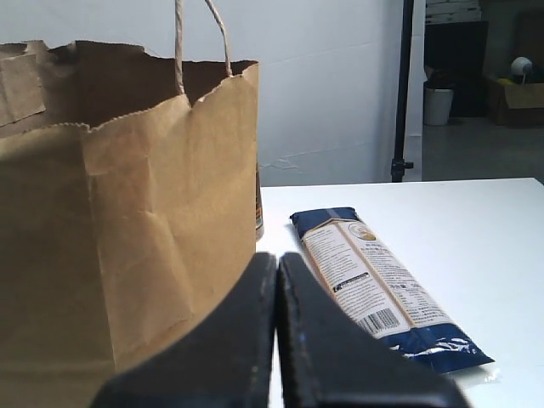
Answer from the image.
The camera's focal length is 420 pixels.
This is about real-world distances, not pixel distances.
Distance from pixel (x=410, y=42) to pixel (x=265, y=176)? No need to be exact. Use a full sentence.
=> The distance of pixel (x=265, y=176) from pixel (x=410, y=42) is about 16 inches.
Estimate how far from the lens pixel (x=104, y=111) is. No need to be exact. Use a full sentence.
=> The distance between the camera and pixel (x=104, y=111) comes out to 15 inches.
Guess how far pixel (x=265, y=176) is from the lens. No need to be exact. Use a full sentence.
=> Relative to the camera, pixel (x=265, y=176) sits at a depth of 39 inches.
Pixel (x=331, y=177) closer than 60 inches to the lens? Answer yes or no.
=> Yes
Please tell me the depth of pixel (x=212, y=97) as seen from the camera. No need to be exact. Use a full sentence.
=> The camera sees pixel (x=212, y=97) at a depth of 9 inches.
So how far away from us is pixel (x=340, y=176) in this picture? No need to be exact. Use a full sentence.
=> The depth of pixel (x=340, y=176) is 39 inches.
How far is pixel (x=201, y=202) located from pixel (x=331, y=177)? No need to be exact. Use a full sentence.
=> The distance separating pixel (x=201, y=202) and pixel (x=331, y=177) is roughly 30 inches.
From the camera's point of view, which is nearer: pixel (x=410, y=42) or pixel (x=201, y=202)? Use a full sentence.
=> Of pixel (x=410, y=42) and pixel (x=201, y=202), the camera is closer to pixel (x=201, y=202).
